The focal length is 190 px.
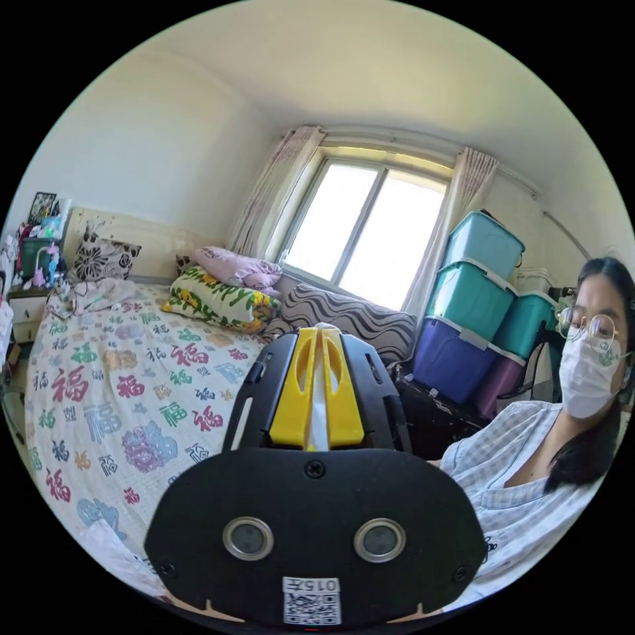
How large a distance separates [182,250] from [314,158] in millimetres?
1897

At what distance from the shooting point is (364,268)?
1.740 meters

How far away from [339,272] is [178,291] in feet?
5.144

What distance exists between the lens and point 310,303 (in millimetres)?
1657

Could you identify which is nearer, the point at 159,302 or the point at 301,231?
the point at 159,302

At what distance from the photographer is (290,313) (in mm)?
1711

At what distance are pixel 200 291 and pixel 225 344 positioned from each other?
1.842ft

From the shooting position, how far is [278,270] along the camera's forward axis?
1818 millimetres

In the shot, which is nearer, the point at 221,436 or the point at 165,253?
the point at 221,436

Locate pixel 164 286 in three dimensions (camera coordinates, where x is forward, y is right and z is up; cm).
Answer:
(157.2, -170.9, 40.4)

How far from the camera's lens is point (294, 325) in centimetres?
166.8

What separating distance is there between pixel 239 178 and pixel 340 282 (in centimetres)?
185.9

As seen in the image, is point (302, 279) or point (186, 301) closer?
point (186, 301)

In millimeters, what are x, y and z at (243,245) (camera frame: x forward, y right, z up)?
(1925, -901, 892)

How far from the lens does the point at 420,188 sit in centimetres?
142.1

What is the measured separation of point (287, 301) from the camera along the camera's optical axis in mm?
1748

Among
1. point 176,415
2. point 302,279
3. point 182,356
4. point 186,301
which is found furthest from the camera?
point 302,279

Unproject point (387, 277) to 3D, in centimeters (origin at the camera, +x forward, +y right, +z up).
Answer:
(164.5, 62.1, 42.7)

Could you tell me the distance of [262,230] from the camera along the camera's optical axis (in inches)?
71.76

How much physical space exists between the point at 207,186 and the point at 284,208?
3.268 feet

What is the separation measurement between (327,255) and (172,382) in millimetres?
1759

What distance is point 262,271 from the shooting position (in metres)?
1.659

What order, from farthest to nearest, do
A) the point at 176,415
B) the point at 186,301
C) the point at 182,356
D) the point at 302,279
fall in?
1. the point at 302,279
2. the point at 186,301
3. the point at 182,356
4. the point at 176,415
